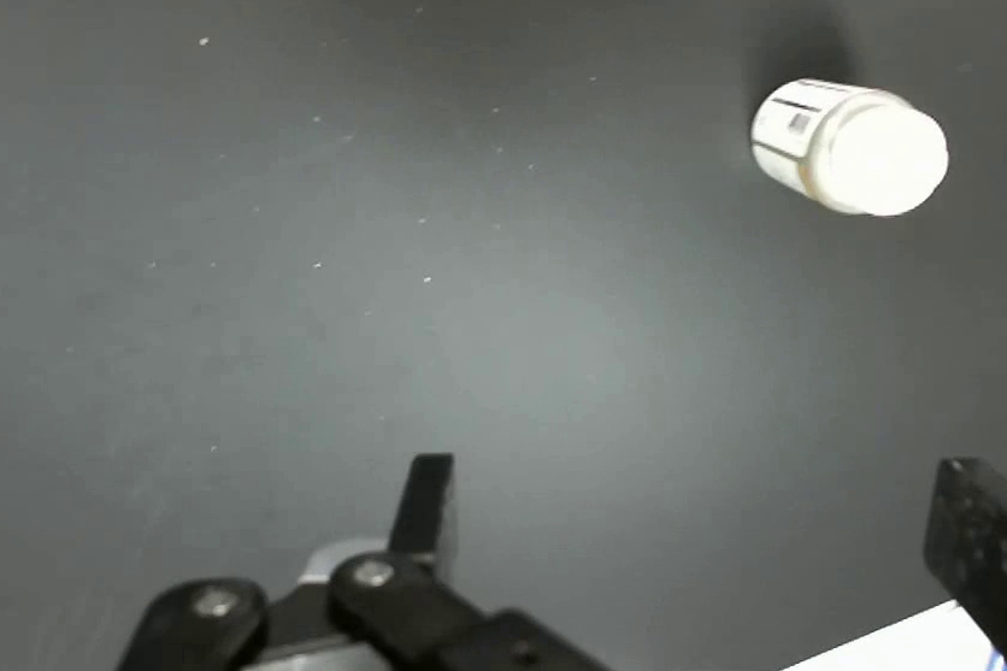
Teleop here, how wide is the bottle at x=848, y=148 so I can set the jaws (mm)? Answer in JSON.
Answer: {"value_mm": 52}
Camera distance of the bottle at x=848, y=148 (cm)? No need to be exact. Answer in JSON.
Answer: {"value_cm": 35}
